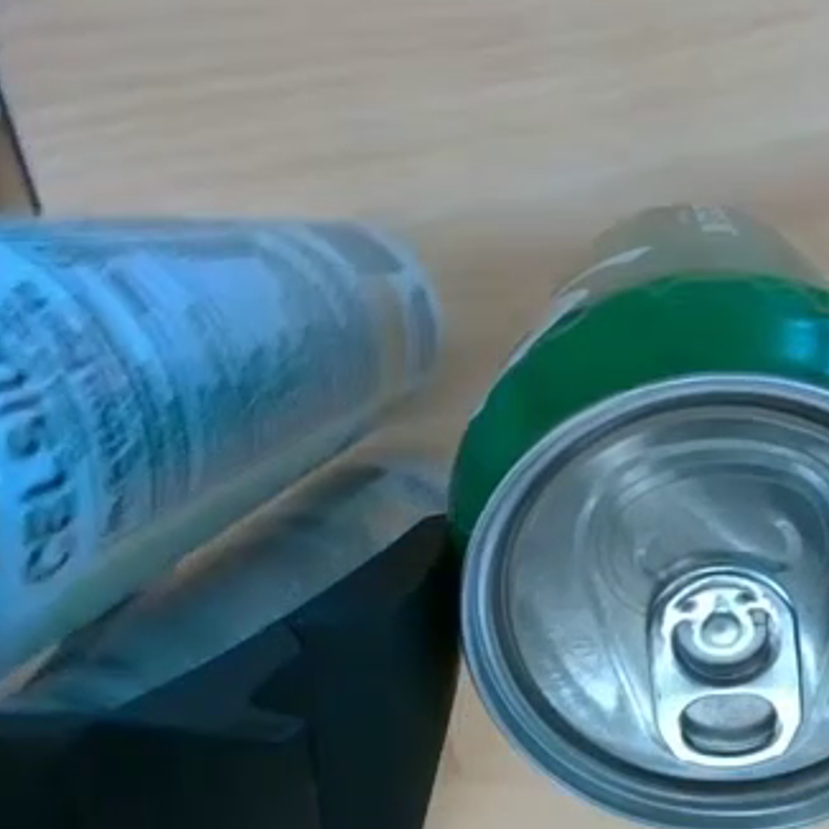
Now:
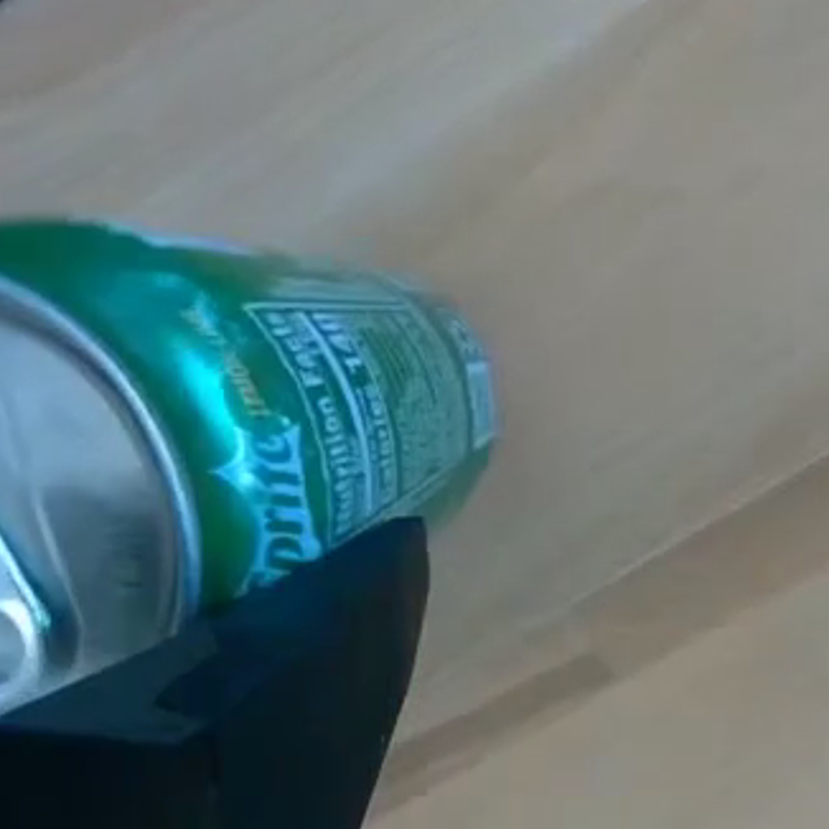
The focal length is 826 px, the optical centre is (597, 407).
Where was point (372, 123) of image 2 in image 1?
[749, 96]
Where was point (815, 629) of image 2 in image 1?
out of view
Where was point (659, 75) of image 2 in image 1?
out of view
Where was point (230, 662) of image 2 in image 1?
on the gripper
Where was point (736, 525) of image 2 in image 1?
out of view
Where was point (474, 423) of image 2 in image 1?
hidden
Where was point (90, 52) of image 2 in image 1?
out of view
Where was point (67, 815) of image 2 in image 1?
on the gripper
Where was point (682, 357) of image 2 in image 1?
out of view
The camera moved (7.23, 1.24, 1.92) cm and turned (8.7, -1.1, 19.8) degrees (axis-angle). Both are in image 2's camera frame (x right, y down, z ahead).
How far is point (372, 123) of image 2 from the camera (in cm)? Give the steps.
In image 1: (749, 96)
Lens distortion: small
Without the rotation = (749, 96) rotated by (-8.7, 1.1, -19.8) degrees = (669, 196)
Parallax in x = 669 - 372 = 297 px
Pixels from centre = 669 - 597 = 72 px
Depth = (focal length * move right - pixels from centre * move ahead) / parallax = (826 * 7.23 - 72 * 1.92) / 297 = (5971.98 - 138.24) / 297 = 5833.74 / 297 = 19.6 cm
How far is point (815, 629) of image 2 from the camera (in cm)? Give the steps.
In image 1: out of view, so can't triangulate
Estimated depth ~ 24.5 cm
